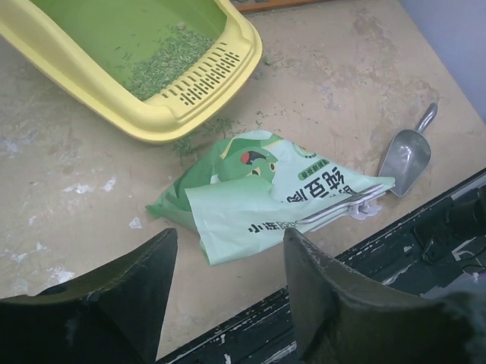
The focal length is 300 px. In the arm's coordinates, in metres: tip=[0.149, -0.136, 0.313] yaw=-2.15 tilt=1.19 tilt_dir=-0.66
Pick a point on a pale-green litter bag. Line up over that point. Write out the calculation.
Pale-green litter bag: pixel (257, 183)
Going straight down, the gripper lands at: (208, 257)
Error right in the picture ≈ 0.058 m
Error up in the picture ≈ 0.092 m
Picture right, in the arm's axes = (cos(yaw), sin(yaw)) = (cos(-2.15), sin(-2.15)) = (-0.547, -0.837)
Picture up, in the arm's axes = (-sin(yaw), cos(yaw)) = (0.837, -0.547)
Move = error right × picture right + error up × picture up = 0.058 × (-0.547, -0.837) + 0.092 × (0.837, -0.547) = (0.045, -0.099) m
New position = tip + move = (0.149, -0.136) + (0.045, -0.099) = (0.194, -0.235) m
Length of the move = √(0.045² + (-0.099)²) = 0.109 m
Already lined up (within 0.02 m)? 0.109 ≥ 0.02, so no
